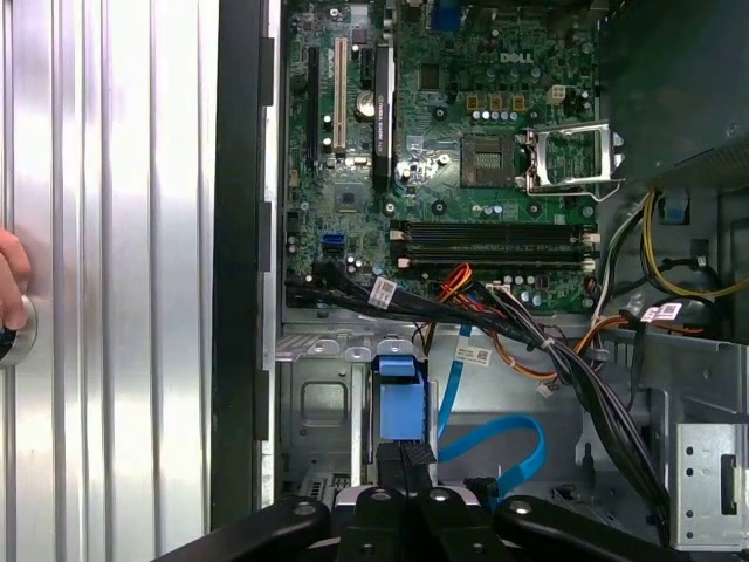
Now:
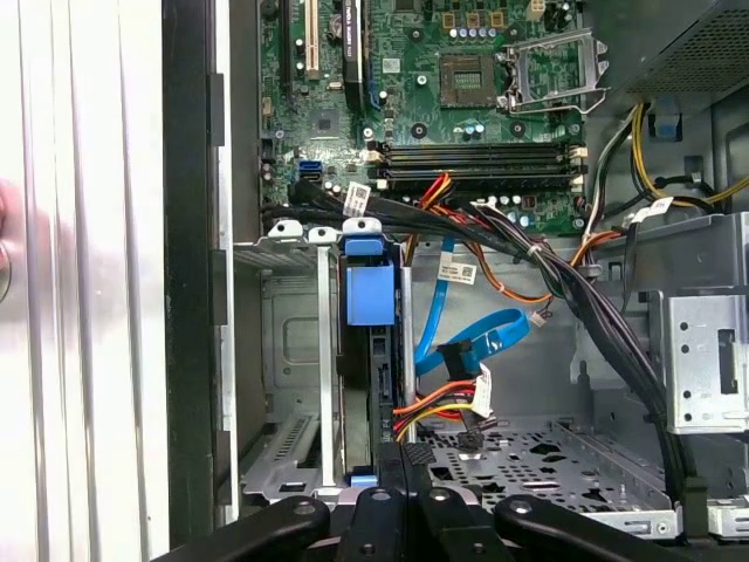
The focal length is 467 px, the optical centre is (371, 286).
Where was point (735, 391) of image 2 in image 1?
[734, 512]
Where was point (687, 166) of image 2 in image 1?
[693, 249]
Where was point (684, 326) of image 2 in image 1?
[689, 450]
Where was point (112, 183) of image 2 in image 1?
[139, 242]
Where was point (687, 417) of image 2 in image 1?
[689, 535]
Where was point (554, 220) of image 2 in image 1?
[564, 298]
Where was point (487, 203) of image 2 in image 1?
[503, 285]
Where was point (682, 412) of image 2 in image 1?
[685, 530]
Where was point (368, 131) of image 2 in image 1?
[390, 206]
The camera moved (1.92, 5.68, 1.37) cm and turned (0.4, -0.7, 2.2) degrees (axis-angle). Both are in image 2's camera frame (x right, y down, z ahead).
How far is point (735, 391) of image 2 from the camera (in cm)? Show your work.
Same point in image 1: (734, 512)
Lens distortion: small
Corrected for the turn = (734, 512) rotated by (-0.4, 0.7, -2.2) degrees = (753, 504)
Parallax in y = 504 - 391 = 113 px
Pixels from centre = 504 - 286 = 218 px
Depth = (focal length * move down - pixels from centre * move ahead) / parallax = (467 * 5.68 - 218 * 1.37) / 113 = (2652.56 - 298.66) / 113 = 2353.9 / 113 = 20.8 cm
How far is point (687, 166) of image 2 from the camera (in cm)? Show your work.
Same point in image 1: (693, 249)
Lens distortion: small
Corrected for the turn = (693, 249) rotated by (-0.4, 0.7, -2.2) degrees = (700, 239)
Parallax in y = 239 - 166 = 73 px
Pixels from centre = 239 - 286 = -47 px
Depth = (focal length * move down - pixels from centre * move ahead) / parallax = (467 * 5.68 - (-47) * 1.37) / 73 = (2652.56 - (-64.39)) / 73 = 2716.95 / 73 = 37.2 cm
